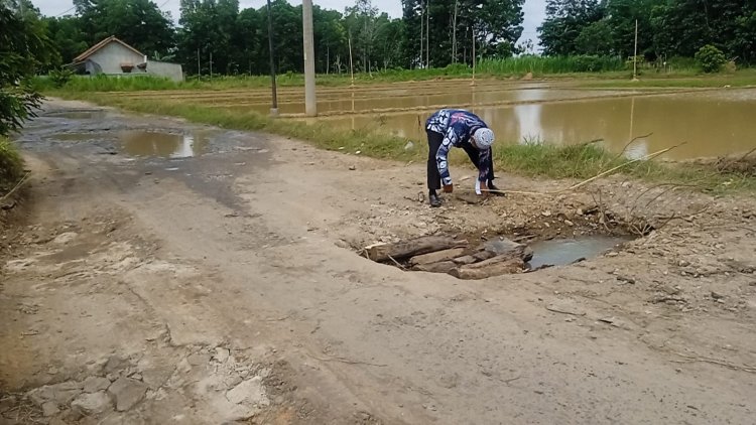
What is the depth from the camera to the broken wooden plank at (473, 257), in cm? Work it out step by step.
Opposite edges: (454, 262), (492, 253)
Actual size across the line of sight ≈ 34.1 cm
Size in pixels = √((492 - 454)² + (262 - 253)²) = 39 px
Focal length ≈ 610 px
Depth = focal length × actual size / size in pixels = 610 × 34.1 / 39 = 533.4 cm
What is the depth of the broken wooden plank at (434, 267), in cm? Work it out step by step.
Opposite edges: (412, 266), (456, 266)
Actual size across the line of sight ≈ 37.0 cm
Size in pixels = 456 - 412 = 44 px
Depth = focal length × actual size / size in pixels = 610 × 37.0 / 44 = 513.0 cm
